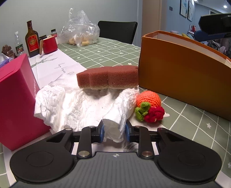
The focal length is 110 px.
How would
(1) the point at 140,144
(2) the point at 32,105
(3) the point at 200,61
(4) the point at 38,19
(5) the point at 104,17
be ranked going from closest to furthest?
(1) the point at 140,144 < (2) the point at 32,105 < (3) the point at 200,61 < (4) the point at 38,19 < (5) the point at 104,17

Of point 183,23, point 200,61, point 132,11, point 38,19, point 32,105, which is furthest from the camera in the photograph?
point 183,23

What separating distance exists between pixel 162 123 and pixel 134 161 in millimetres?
136

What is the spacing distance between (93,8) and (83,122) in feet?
3.460

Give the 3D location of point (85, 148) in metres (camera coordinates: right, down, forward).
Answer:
(-0.020, 0.035, 0.066)

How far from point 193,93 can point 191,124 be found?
0.220 feet

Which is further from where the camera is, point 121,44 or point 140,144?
point 121,44

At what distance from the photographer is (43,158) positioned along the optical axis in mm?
47

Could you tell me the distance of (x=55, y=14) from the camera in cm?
57.0

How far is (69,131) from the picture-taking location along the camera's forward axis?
0.292 feet

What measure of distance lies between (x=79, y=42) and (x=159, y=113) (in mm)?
552

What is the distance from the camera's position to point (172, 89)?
0.212 metres

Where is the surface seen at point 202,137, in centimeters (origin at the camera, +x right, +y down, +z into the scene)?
(16.0, 7.5, 13.9)

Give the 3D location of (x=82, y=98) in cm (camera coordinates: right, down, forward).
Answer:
(-6.5, 0.3, 20.6)

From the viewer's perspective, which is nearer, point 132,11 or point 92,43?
point 92,43

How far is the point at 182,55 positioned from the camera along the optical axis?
15.9 centimetres

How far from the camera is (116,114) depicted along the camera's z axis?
122mm

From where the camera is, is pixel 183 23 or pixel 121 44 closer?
pixel 121 44

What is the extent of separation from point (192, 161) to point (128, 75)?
15.9cm

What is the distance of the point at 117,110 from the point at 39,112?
10.3 centimetres

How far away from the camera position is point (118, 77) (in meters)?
0.184

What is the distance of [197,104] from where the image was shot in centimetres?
19.5

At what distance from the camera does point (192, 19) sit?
2.513 m
